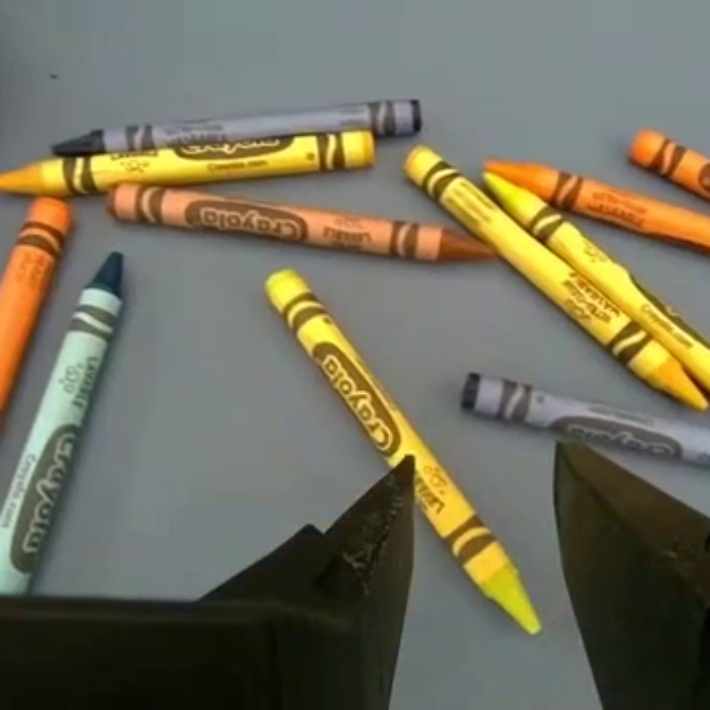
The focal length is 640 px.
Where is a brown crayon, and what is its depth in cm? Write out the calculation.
Pixel: (139, 204)
Edge pixels: (109, 199), (490, 250)
Size in pixels = sqrt((490 - 109)**2 + (250 - 199)**2) = 384 px
Real size ~ 9.0 cm
Depth = focal length * real size / size in pixels = 640 * 9.0 / 384 = 15.0 cm
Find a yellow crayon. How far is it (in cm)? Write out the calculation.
Pixel: (476, 549)
Edge pixels: (273, 274), (537, 631)
Size in pixels = sqrt((537 - 273)**2 + (631 - 274)**2) = 444 px
Real size ~ 9.3 cm
Depth = focal length * real size / size in pixels = 640 * 9.3 / 444 = 13.4 cm
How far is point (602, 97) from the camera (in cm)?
17.9
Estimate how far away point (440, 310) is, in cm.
15.0
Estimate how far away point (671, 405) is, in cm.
14.6
